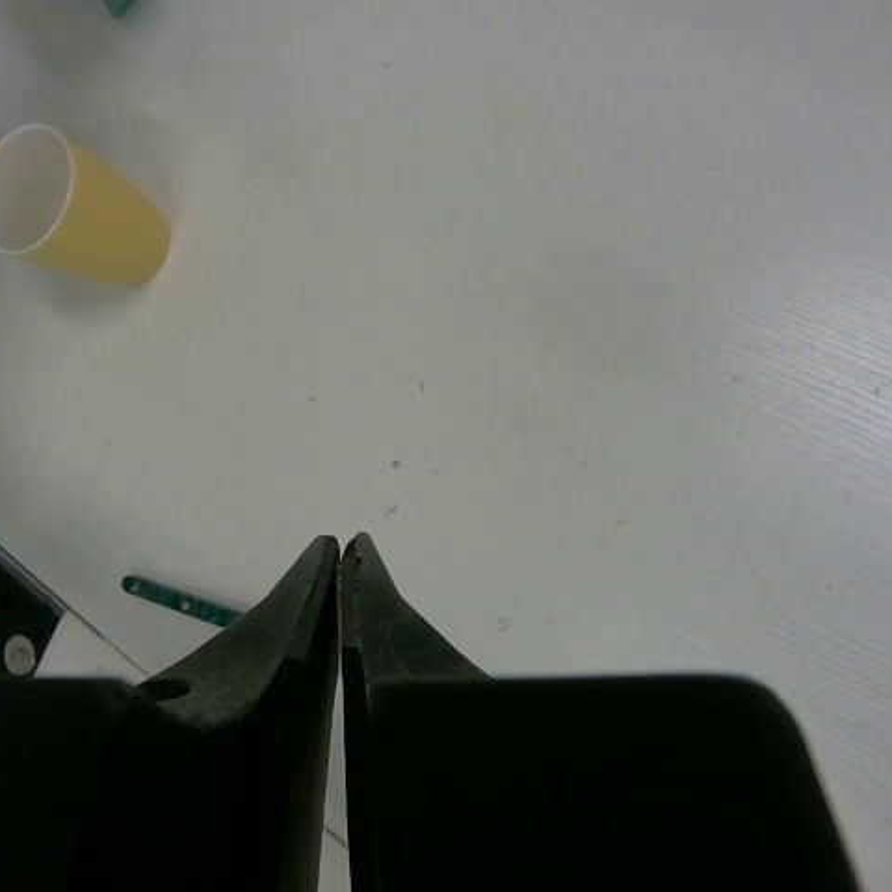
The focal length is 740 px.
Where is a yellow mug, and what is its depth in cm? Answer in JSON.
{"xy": [118, 236], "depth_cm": 46.4}
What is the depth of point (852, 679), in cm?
32.5
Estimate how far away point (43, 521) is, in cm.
53.9
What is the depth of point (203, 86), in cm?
51.3
